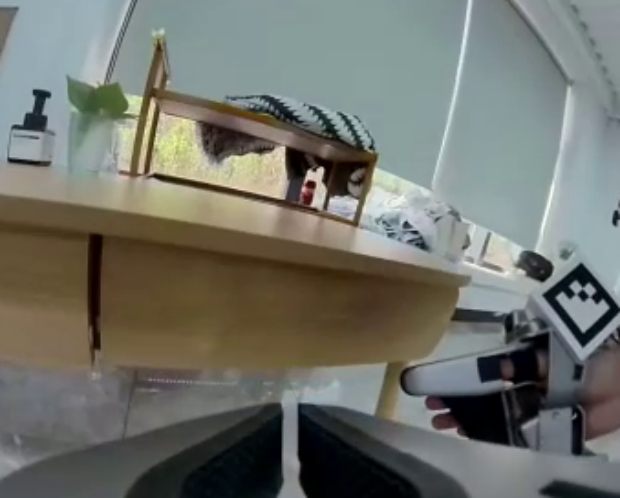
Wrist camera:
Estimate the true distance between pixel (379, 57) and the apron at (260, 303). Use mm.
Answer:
It comes to 1516 millimeters.
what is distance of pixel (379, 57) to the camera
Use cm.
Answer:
Close to 126.1 centimeters.
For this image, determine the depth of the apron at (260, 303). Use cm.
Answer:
About 21.3 centimeters from the camera.
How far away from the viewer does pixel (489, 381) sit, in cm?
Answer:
Roughly 17.4 centimeters from the viewpoint.
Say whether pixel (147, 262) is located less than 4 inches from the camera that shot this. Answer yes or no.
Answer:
No.
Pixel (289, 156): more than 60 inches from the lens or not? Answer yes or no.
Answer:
No.
